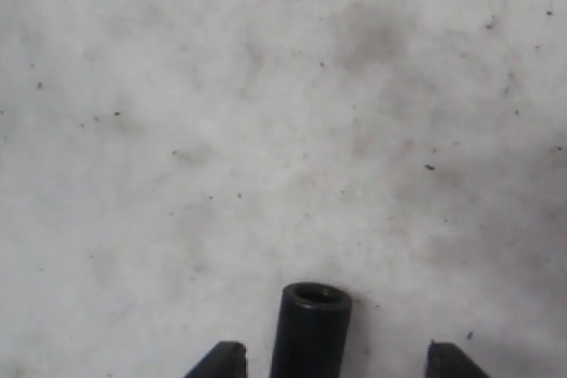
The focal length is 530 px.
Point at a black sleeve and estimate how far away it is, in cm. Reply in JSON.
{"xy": [308, 360], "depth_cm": 12.9}
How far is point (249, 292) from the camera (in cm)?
14.3
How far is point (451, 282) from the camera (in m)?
0.135
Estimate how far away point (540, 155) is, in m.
0.126
